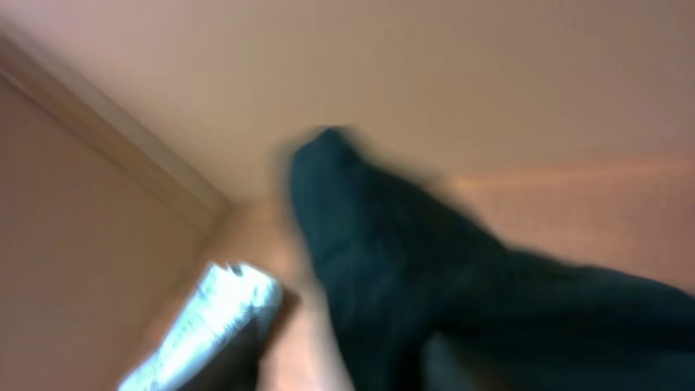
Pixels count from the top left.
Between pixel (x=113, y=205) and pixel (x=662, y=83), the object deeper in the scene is pixel (x=113, y=205).
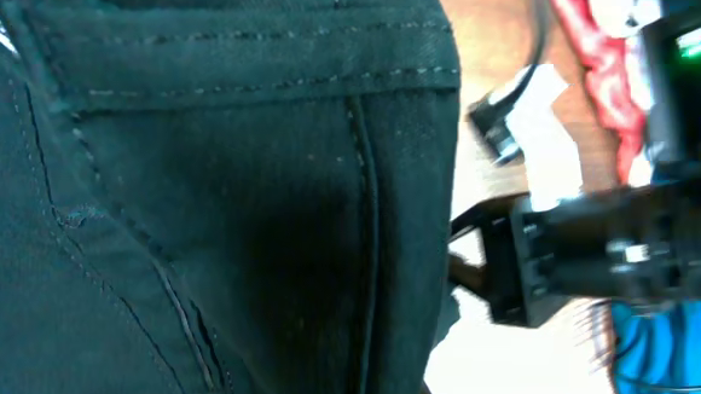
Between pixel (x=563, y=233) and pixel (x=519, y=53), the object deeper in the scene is pixel (x=519, y=53).
